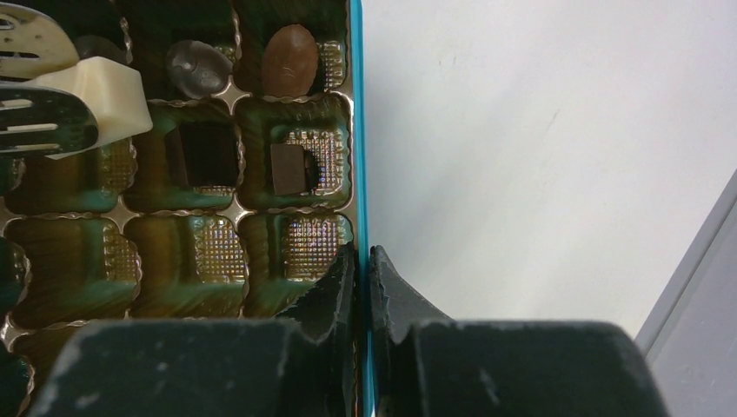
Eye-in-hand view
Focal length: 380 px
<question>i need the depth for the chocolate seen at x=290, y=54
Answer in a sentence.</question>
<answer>From where the picture was taken, the chocolate seen at x=290, y=54 is about 6 in away.</answer>
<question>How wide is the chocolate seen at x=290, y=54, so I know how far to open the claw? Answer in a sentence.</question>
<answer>The width of the chocolate seen at x=290, y=54 is 1 in.</answer>
